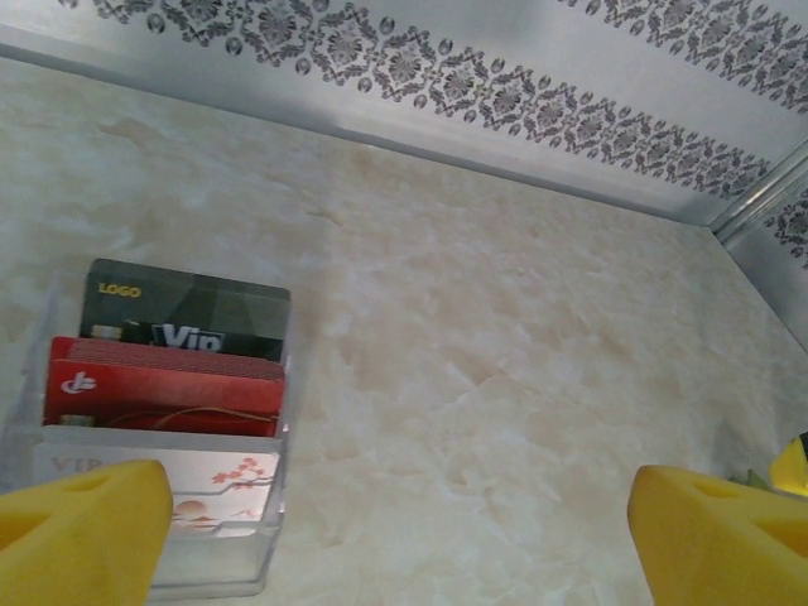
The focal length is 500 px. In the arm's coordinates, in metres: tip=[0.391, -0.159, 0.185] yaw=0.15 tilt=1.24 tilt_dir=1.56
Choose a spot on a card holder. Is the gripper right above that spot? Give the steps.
Card holder: pixel (220, 566)
Going straight down, the gripper lands: below the image
Error right in the image: about -0.009 m
Error up in the image: about 0.026 m
Image right, in the arm's axes = (cos(yaw), sin(yaw)) = (cos(0.15), sin(0.15)) = (0.989, 0.149)
Image up, in the arm's axes = (-sin(yaw), cos(yaw)) = (-0.149, 0.989)
Move = error right * image right + error up * image up = -0.009 * (0.989, 0.149) + 0.026 * (-0.149, 0.989) = (-0.013, 0.024) m
Target = tip + move = (0.391, -0.159) + (-0.013, 0.024) = (0.378, -0.135) m
Length of the move = sqrt((-0.013)^2 + 0.024^2) = 0.027 m
Lined up (within 0.02 m)? 0.027 >= 0.02, so no
